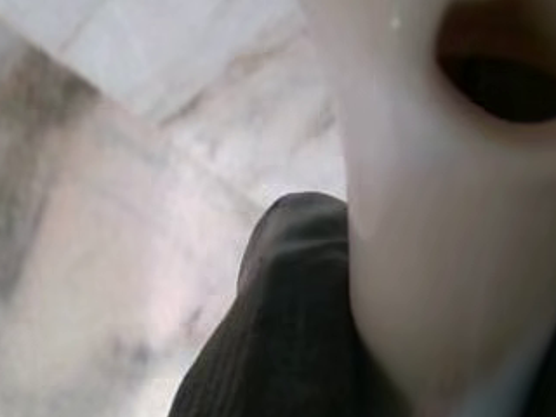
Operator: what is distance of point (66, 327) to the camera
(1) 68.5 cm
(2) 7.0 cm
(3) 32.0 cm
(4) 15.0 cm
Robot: 1
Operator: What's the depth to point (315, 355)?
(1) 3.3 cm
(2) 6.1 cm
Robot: 2
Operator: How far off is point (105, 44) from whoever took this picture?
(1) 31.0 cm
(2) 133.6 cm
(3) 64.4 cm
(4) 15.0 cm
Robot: 3
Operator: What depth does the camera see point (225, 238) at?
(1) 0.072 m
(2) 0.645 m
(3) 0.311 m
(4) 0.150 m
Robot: 2
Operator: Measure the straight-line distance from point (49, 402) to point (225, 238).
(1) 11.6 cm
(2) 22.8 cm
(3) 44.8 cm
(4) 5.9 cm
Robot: 2
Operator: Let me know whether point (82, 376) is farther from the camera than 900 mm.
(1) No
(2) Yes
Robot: 1
